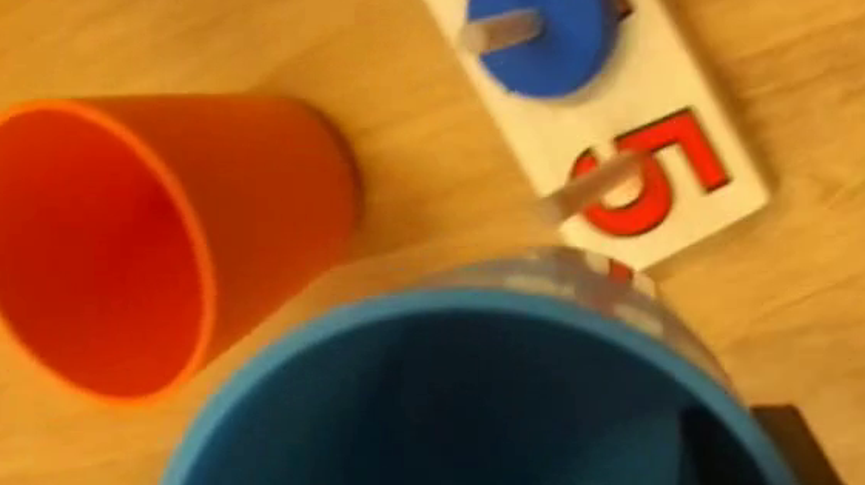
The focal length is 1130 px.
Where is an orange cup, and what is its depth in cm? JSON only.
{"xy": [116, 239], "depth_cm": 31.9}
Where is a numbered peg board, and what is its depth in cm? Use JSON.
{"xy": [645, 108], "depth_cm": 27.9}
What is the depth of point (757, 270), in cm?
29.7
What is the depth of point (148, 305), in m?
0.32
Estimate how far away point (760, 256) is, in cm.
29.5
